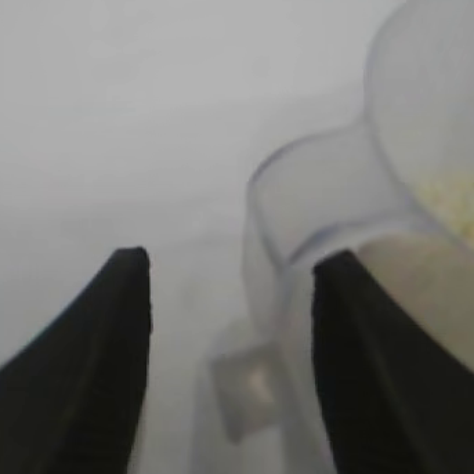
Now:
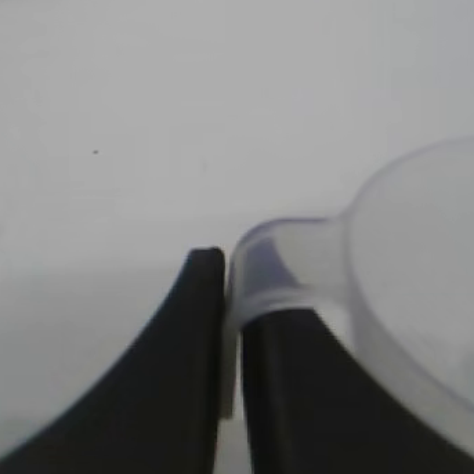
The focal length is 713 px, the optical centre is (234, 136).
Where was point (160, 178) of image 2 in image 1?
out of view
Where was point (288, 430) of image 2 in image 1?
on the gripper
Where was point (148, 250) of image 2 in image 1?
[64, 47]
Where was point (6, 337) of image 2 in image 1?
out of view
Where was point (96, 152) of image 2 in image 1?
out of view
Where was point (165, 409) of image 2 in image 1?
on the gripper
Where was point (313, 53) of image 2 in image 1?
out of view
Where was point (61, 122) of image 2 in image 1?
out of view
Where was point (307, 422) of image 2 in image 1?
on the gripper
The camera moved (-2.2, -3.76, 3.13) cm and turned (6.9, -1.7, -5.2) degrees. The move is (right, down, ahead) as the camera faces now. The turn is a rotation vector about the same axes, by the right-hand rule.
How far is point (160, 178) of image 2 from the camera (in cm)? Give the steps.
Same point in image 1: out of view, so can't triangulate
Estimated depth ≈ 22.4 cm
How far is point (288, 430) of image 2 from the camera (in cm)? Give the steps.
Same point in image 1: it moves with the camera, so can't triangulate
Estimated depth ≈ 7.0 cm
